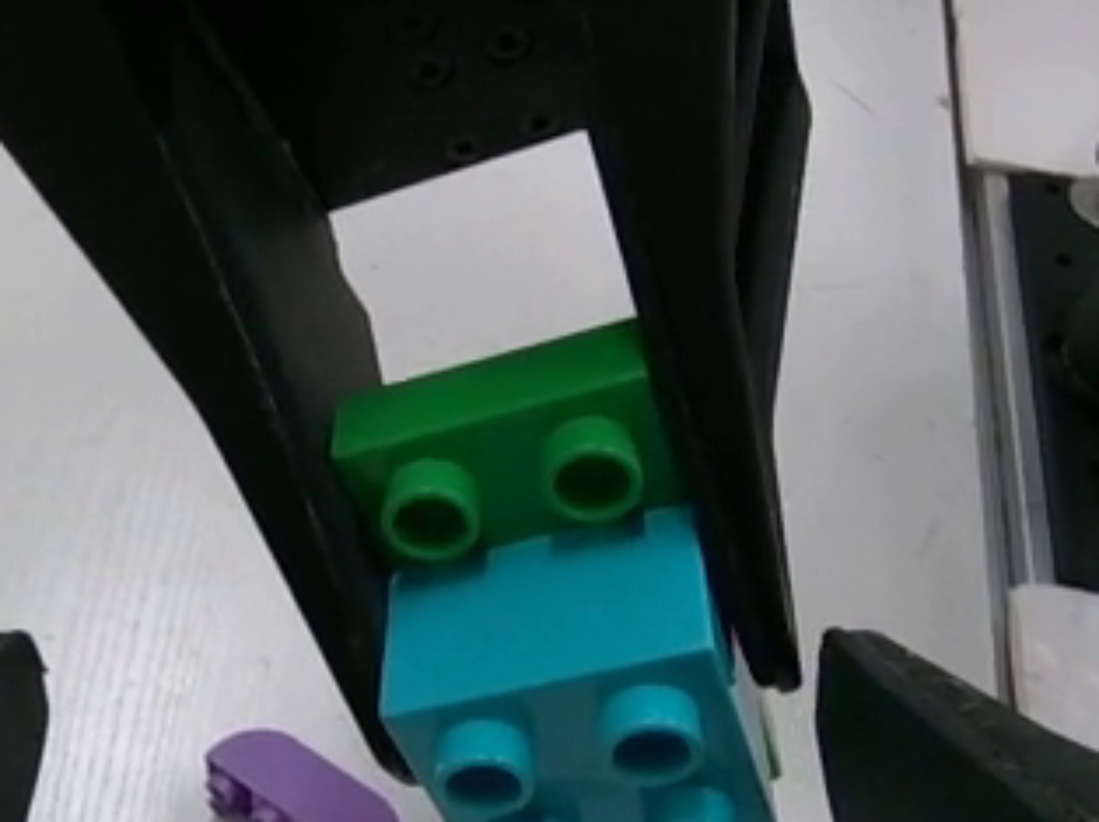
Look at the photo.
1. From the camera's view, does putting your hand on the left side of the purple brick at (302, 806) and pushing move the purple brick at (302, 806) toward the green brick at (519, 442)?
yes
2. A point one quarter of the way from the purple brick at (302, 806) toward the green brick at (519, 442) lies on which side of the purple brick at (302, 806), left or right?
right
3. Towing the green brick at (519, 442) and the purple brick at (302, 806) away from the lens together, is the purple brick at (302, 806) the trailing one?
no
